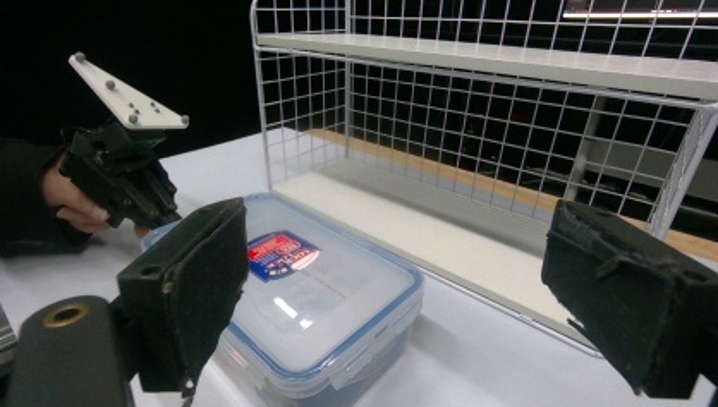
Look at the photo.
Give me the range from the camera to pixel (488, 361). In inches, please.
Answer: 10.8 in.
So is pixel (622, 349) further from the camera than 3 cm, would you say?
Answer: Yep
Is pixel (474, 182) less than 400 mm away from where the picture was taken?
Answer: Nope
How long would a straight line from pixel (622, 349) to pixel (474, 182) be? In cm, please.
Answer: Best guess: 47.9 cm.
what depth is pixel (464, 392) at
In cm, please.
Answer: Roughly 25.1 cm from the viewpoint.
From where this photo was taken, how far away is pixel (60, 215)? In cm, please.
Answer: Roughly 32.9 cm from the viewpoint.
